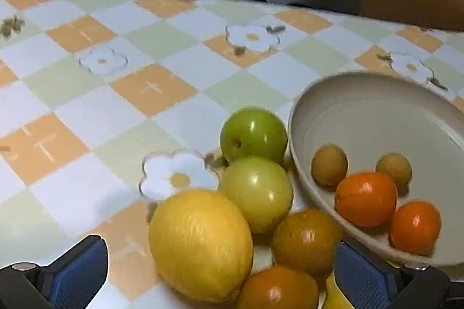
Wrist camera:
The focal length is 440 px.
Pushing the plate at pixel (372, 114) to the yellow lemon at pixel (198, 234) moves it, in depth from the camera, closer
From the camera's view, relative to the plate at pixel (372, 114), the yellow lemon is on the left.
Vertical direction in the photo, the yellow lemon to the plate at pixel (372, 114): up.
